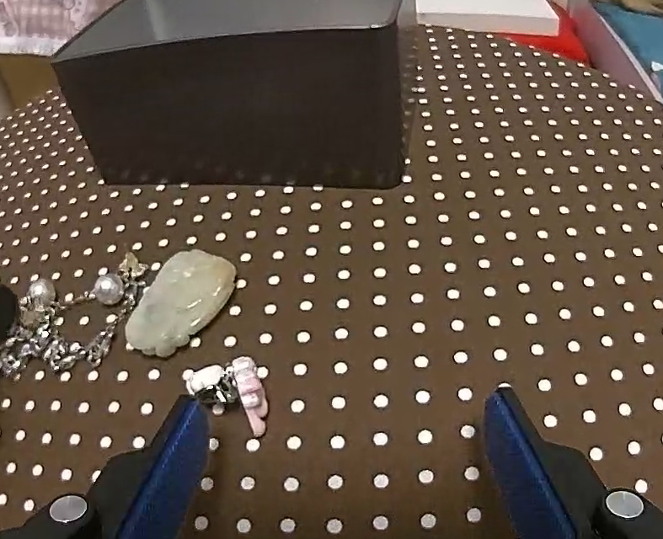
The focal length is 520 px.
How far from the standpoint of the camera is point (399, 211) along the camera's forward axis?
0.195 m

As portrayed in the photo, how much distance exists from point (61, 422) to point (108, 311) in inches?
1.82

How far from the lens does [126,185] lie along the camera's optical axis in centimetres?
22.8

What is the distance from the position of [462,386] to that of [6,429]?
15.2 centimetres

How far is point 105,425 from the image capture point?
0.148m

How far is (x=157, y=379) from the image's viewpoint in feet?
0.516

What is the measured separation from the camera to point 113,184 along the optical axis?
231mm

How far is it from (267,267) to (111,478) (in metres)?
0.109

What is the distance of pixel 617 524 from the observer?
6.4 cm

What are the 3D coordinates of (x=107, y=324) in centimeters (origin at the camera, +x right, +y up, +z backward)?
(-8.1, -2.0, -17.5)

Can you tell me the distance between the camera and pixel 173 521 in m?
0.088

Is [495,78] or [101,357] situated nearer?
[101,357]

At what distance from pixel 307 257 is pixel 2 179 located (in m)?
0.201

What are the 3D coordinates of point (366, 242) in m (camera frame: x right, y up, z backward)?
(0.013, 0.010, -0.186)

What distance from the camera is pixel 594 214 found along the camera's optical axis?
0.598 feet

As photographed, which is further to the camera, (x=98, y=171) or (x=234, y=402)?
(x=98, y=171)

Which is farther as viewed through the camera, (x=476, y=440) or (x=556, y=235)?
(x=556, y=235)
